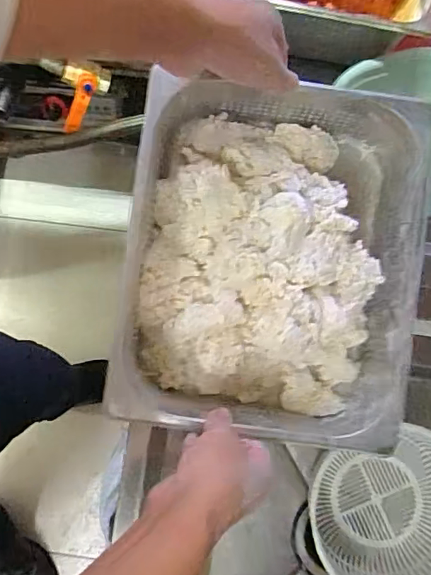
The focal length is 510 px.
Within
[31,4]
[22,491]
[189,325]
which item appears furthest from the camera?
[22,491]

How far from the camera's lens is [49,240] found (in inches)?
53.87

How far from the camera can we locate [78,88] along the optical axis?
2.924 ft

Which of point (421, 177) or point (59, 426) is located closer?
point (421, 177)

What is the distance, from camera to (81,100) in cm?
90.6

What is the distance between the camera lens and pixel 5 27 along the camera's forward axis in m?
0.295

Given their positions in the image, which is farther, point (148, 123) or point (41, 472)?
point (41, 472)

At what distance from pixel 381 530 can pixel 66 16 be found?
0.689 meters

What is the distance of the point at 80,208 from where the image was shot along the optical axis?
1407 millimetres

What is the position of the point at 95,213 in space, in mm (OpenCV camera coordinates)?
(-333, -206, 1402)

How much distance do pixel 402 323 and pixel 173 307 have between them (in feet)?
0.678

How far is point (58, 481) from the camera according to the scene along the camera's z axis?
51.52 inches

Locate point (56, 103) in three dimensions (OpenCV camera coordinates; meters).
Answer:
(-0.372, -0.430, 1.169)

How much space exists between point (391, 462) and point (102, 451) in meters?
0.845

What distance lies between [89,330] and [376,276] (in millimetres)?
1008

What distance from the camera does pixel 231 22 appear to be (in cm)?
36.3

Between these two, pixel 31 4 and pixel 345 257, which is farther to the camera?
pixel 345 257

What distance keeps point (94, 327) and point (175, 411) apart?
0.949 metres

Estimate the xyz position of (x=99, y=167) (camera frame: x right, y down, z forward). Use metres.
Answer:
(-0.322, -0.333, 1.396)

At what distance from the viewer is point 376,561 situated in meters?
0.688

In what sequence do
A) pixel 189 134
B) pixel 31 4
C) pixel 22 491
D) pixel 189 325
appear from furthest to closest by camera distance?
pixel 22 491 > pixel 189 134 > pixel 189 325 > pixel 31 4

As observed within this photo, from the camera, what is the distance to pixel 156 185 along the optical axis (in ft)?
1.589

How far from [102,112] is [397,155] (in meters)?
0.824
